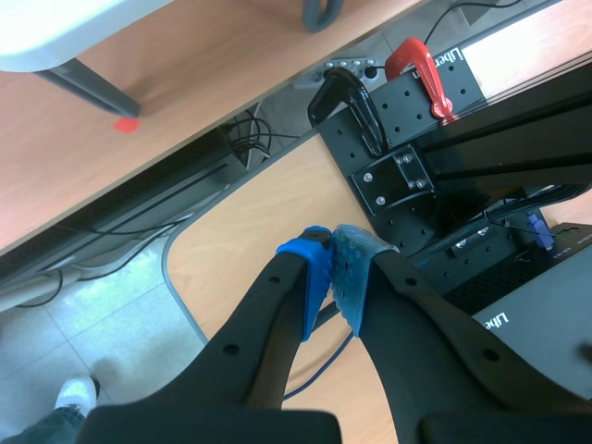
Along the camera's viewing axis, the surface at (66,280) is 108.8 cm out.
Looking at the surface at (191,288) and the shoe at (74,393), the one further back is the shoe at (74,393).
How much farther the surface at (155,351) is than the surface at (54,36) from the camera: 95.8 cm.
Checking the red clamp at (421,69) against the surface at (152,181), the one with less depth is the red clamp at (421,69).
